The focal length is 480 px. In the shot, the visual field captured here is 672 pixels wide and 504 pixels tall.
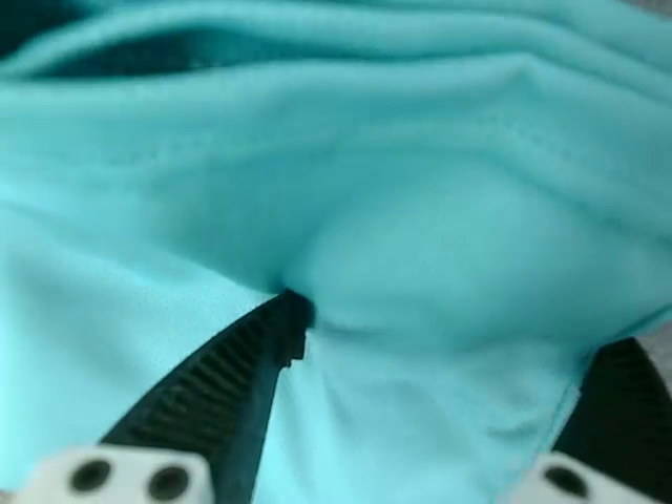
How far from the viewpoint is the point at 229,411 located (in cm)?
9.1

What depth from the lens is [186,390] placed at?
0.094 m

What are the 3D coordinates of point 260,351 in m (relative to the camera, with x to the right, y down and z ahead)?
(-0.016, 0.024, 0.107)

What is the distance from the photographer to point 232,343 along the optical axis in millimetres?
108

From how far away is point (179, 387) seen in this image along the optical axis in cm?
9.4

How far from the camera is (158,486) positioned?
0.072m

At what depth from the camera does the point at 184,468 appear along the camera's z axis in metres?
0.073

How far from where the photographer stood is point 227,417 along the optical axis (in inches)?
3.52

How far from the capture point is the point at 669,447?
0.078 m

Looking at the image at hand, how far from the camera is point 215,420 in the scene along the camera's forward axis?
8.8cm

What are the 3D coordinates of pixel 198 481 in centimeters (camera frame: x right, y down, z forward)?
(-2.0, 3.5, 7.1)
